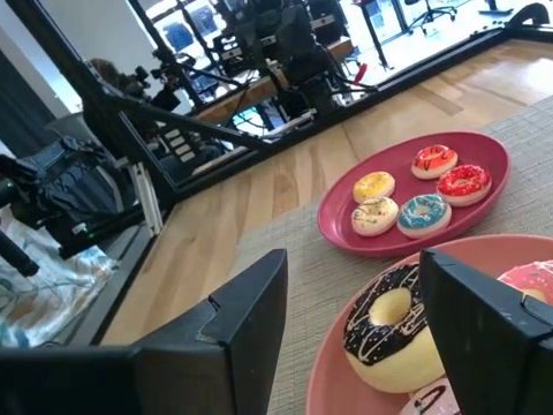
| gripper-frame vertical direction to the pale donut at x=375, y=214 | down |
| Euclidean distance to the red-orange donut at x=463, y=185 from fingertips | 25.8 cm |
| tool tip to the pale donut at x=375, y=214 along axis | 24.2 cm |
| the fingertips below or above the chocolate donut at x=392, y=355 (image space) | above |
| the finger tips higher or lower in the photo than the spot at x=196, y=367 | higher |
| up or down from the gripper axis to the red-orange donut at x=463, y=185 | down |
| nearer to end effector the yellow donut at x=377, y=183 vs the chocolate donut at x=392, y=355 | the chocolate donut |
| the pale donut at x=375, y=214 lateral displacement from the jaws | right: 3.6 cm |
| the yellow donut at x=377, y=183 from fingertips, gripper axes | right: 4.5 cm; down: 6.5 cm; forward: 30.0 cm |
